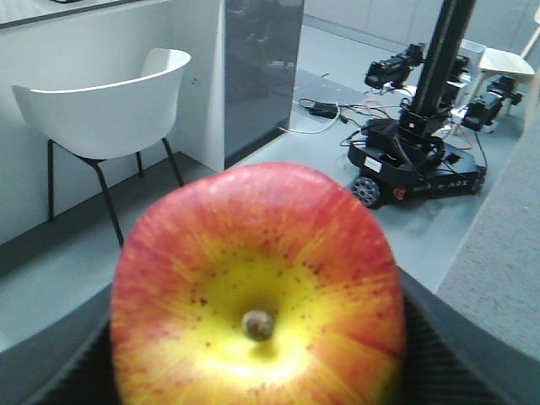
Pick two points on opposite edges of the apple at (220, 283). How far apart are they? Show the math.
Physical size ≈ 6.0 cm
Opposite edges: (113, 283), (399, 283)
Size in the image = 399 - 113 = 286 px
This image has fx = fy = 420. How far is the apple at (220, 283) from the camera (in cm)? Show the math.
Distance from the camera = focal length × physical size / size in the image = 420 × 6.0 / 286 = 8.8 cm
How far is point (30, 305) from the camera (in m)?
1.493
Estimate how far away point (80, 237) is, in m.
1.760
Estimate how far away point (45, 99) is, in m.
1.208
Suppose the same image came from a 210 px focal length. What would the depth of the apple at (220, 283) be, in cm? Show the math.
Distance from the camera = focal length × physical size / size in the image = 210 × 6.0 / 286 = 4.4 cm
